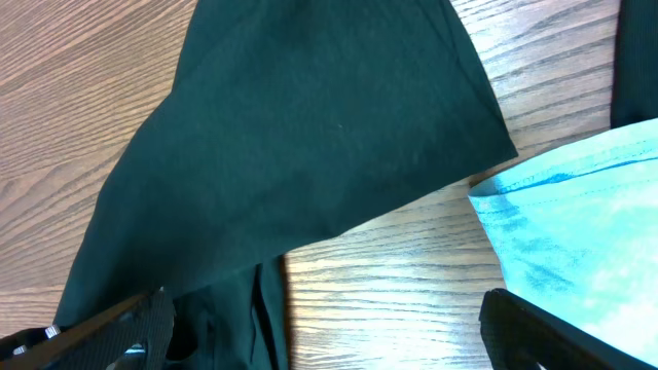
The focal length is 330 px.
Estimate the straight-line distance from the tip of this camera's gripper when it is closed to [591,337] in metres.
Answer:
0.06

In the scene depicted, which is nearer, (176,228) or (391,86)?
(391,86)

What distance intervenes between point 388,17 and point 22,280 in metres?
0.47

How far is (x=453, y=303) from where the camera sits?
0.21 metres

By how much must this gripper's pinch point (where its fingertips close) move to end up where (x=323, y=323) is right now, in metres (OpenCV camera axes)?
(-0.002, 0.068, 0.151)

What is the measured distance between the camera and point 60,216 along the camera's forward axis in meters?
0.33

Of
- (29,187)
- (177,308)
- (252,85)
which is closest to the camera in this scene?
(252,85)

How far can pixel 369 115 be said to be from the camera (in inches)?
8.16

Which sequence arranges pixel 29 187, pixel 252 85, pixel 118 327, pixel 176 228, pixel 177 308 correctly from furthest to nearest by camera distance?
pixel 29 187 > pixel 177 308 > pixel 176 228 > pixel 252 85 > pixel 118 327

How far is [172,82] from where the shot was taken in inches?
10.13

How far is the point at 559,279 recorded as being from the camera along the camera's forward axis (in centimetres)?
17.9

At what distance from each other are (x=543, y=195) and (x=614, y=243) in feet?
0.13

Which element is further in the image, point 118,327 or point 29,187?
point 29,187

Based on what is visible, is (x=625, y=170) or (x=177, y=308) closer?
(x=625, y=170)

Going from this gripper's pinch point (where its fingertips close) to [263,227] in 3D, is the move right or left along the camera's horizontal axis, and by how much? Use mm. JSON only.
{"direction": "left", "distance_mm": 45}

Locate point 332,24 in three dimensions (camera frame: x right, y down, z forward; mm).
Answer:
(4, -99, 205)

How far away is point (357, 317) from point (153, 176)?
194 millimetres

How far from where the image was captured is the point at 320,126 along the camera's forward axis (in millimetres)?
219

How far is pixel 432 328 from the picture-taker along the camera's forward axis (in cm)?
21.7

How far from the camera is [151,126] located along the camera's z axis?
26.7cm

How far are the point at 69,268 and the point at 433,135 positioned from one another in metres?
0.38

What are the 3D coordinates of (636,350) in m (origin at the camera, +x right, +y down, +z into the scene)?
(0.161, 0.087, 0.172)

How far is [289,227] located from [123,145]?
0.552 feet

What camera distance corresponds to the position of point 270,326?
0.846 feet

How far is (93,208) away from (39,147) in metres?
0.09

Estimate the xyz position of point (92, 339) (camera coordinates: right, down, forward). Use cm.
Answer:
(-4.6, 3.0, 6.4)

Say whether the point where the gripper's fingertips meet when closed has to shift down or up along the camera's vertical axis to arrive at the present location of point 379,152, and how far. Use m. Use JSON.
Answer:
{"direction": "up", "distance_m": 0.054}
